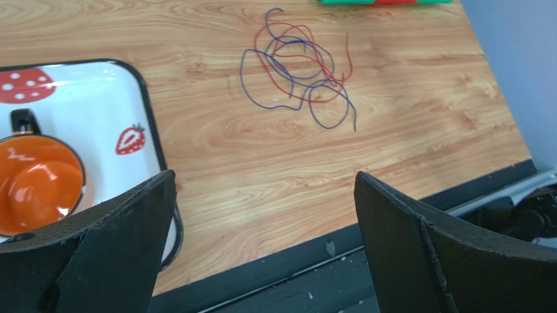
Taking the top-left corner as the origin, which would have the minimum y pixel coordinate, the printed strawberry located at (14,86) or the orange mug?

the printed strawberry

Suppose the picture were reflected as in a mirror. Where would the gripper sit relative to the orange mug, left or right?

left

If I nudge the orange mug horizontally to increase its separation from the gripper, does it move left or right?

left

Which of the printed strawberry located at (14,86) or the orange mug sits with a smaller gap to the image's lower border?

the orange mug

